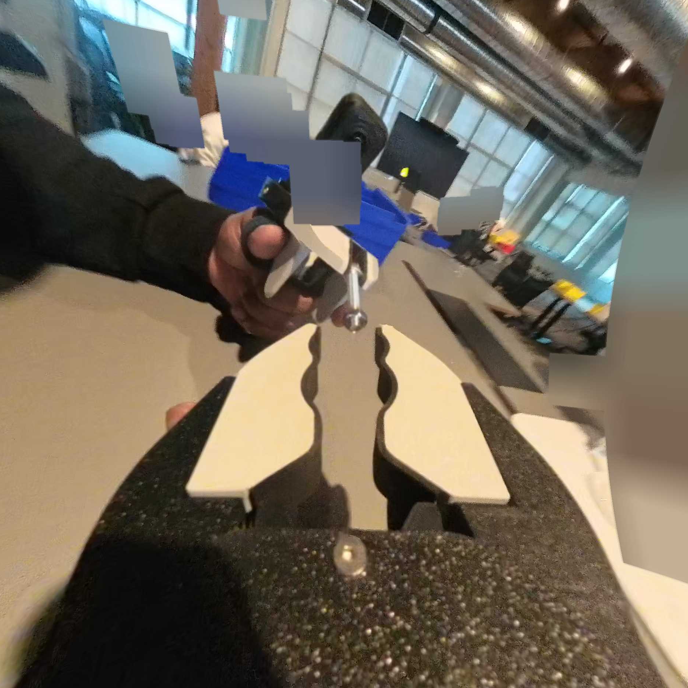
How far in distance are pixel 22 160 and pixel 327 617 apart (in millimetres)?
346

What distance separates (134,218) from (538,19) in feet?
18.735

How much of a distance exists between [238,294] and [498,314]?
3180mm

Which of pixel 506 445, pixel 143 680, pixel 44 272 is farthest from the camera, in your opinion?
pixel 44 272

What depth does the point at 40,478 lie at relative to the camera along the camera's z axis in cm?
14.2

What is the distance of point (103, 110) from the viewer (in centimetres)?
301.2

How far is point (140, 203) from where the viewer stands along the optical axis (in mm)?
253

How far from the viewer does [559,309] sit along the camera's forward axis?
432.2 cm

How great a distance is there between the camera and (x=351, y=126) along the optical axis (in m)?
0.222

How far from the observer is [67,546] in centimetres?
12.8

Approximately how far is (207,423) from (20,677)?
11.9 centimetres

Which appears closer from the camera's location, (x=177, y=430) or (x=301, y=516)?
(x=177, y=430)

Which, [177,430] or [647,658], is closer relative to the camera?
[647,658]

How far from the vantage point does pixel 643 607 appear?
8.09 inches

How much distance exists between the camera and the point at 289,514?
15.7 centimetres

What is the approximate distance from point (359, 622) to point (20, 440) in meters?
0.196

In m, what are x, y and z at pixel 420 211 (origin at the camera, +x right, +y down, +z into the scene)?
(1.248, -2.150, 4.809)

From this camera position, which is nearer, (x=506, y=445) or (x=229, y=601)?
(x=229, y=601)

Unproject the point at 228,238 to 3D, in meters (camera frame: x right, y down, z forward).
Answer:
(-0.086, -0.080, 0.226)

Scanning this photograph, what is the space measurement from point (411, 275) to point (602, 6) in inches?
117.32

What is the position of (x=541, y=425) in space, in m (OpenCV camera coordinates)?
(0.234, 0.096, 0.346)

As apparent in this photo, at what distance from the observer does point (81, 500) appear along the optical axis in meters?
0.141

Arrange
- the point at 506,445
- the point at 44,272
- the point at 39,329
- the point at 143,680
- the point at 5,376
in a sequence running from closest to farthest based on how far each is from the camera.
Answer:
the point at 143,680 → the point at 506,445 → the point at 5,376 → the point at 39,329 → the point at 44,272
